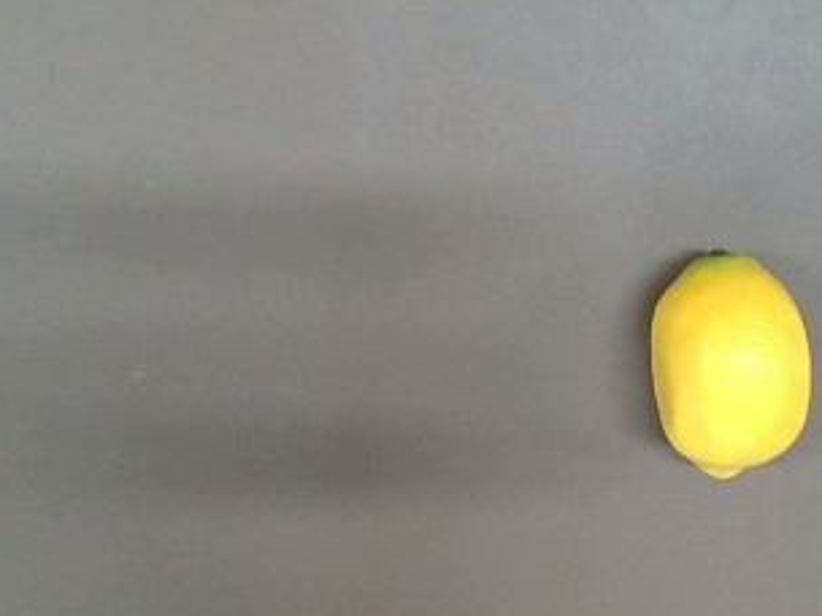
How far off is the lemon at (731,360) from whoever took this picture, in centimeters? 38.4 centimeters
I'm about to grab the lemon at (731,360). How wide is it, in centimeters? 6.0 centimeters
